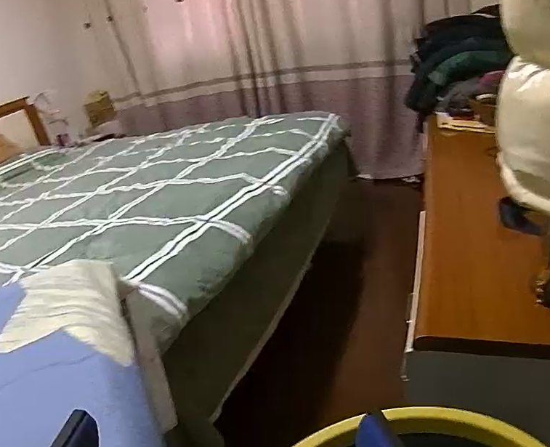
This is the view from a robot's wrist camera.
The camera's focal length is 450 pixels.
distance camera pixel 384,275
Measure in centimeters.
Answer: 200.8 cm
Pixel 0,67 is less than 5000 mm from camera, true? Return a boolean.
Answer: True
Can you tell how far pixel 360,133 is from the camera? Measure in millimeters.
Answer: 2860 mm
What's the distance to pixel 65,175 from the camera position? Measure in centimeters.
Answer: 201.6 cm
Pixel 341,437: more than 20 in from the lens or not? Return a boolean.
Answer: False
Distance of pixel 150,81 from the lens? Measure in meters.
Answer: 3.237 m
